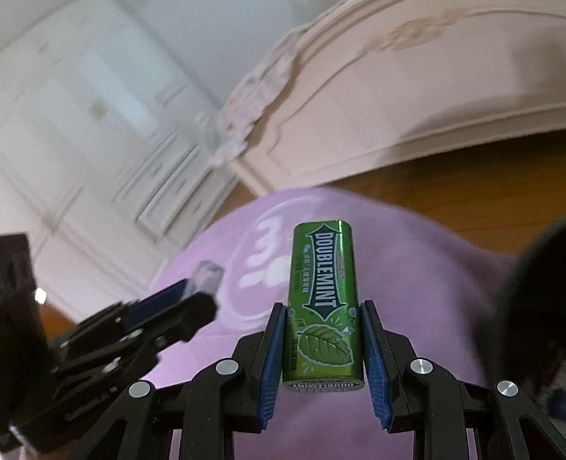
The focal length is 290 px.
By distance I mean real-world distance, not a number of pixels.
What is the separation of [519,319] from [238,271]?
0.977 feet

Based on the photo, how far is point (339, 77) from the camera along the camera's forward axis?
0.797 metres

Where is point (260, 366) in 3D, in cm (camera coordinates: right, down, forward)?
(-0.8, 4.1, 8.0)

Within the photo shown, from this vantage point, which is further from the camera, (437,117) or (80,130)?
(80,130)

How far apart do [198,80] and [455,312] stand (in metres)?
2.908

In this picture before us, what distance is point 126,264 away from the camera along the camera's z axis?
6.324 feet

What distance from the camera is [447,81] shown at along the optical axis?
25.43 inches

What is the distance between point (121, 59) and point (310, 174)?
2132 mm

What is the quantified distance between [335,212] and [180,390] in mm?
213

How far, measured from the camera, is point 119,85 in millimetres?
1948

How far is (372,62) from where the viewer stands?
0.714 metres

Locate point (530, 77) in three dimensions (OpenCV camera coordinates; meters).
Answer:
(0.641, -0.430, 0.485)

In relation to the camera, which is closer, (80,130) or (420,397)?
(420,397)

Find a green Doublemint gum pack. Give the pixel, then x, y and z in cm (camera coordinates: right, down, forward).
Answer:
(323,301), at (1.6, 2.8, 11.1)

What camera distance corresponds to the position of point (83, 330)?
6.19 inches

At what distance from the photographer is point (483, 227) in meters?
0.708

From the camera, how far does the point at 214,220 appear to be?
239.2 cm

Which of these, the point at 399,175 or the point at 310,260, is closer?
the point at 310,260
